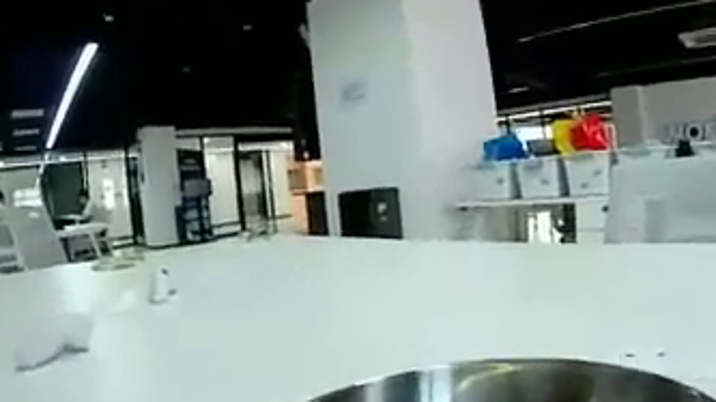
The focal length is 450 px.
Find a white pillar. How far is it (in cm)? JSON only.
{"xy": [394, 35], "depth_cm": 300.4}
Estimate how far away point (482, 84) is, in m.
3.406
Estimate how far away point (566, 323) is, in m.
0.482
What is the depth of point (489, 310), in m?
0.588
